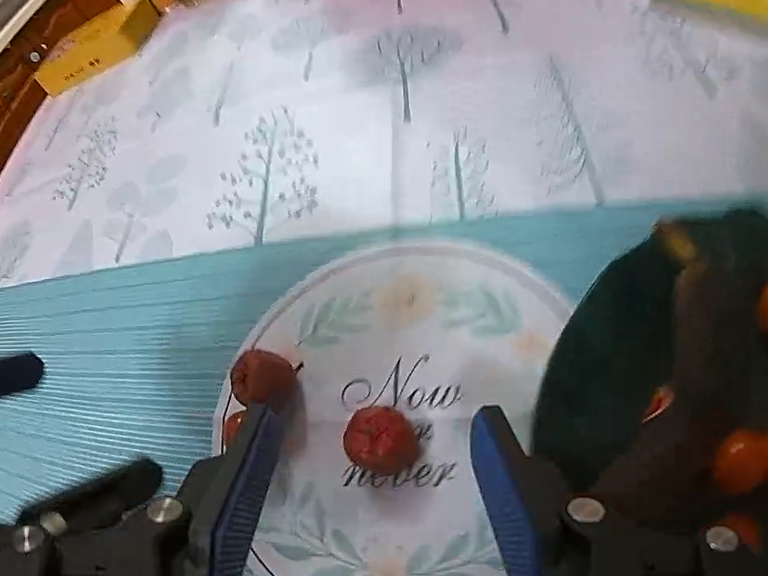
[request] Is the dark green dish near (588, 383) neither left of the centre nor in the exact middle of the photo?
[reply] Yes
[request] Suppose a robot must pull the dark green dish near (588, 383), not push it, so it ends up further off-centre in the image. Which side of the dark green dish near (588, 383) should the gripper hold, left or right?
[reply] Right
